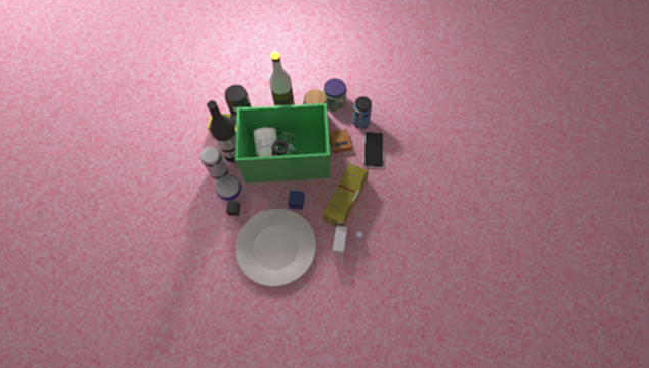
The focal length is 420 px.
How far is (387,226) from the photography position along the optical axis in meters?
1.405

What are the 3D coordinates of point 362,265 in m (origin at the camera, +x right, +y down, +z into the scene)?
(0.125, 0.264, 1.351)

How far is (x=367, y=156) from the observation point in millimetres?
1510

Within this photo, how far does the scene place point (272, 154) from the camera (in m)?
1.397

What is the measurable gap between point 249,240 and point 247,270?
9.9cm

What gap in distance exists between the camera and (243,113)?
4.686ft

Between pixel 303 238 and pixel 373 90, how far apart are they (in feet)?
2.173

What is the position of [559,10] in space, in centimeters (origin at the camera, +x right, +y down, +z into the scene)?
(104.4, -77.1, 181.2)

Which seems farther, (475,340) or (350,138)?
(350,138)

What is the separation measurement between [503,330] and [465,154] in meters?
0.617

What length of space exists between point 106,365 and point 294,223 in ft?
2.239

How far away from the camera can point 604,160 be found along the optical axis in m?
1.494

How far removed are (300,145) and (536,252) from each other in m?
0.894

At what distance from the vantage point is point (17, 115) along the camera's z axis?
5.318ft

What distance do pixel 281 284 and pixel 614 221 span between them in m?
1.149

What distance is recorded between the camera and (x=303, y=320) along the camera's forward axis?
128.3cm

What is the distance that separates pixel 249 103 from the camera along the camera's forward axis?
4.977 ft

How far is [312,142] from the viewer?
154.5cm

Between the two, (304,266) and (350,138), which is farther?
(350,138)

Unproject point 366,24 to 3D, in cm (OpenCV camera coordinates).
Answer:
(17.8, -68.5, 179.0)
